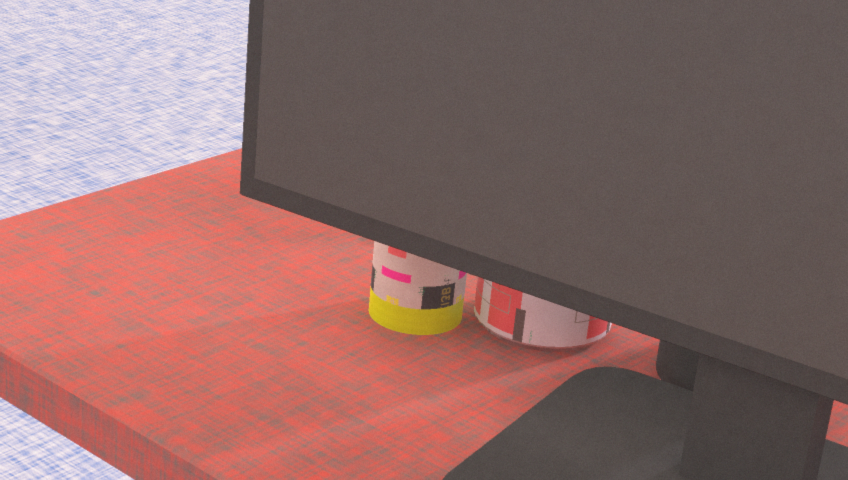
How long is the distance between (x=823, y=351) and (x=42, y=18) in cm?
347.2

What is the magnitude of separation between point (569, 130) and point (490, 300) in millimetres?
178

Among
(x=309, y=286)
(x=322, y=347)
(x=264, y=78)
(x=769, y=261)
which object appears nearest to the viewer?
(x=769, y=261)

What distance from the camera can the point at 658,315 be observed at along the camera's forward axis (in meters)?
0.74

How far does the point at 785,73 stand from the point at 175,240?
419 millimetres

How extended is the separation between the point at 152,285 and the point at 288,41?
0.19 m

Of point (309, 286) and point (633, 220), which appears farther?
point (309, 286)

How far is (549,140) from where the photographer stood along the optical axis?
2.433ft

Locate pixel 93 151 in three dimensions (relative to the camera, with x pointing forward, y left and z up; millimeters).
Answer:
(3242, 626, 168)

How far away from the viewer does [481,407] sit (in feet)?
2.72

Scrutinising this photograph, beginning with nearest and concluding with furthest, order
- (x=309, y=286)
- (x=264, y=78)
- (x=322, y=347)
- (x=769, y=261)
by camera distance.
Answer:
(x=769, y=261)
(x=264, y=78)
(x=322, y=347)
(x=309, y=286)

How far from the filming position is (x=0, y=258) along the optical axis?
3.061ft

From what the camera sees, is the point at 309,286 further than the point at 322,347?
Yes

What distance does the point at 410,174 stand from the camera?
78.7 centimetres

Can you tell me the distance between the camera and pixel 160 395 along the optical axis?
0.81 meters

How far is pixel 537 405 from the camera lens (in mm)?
817

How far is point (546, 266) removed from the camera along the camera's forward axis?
762mm

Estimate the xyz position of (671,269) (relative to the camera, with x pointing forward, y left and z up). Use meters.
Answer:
(0.728, -0.105, -0.013)

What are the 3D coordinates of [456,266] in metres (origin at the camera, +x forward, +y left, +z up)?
(0.789, -0.015, -0.012)

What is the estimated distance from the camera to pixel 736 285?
714 millimetres

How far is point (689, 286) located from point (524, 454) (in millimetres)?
113

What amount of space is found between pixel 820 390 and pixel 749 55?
0.14 meters
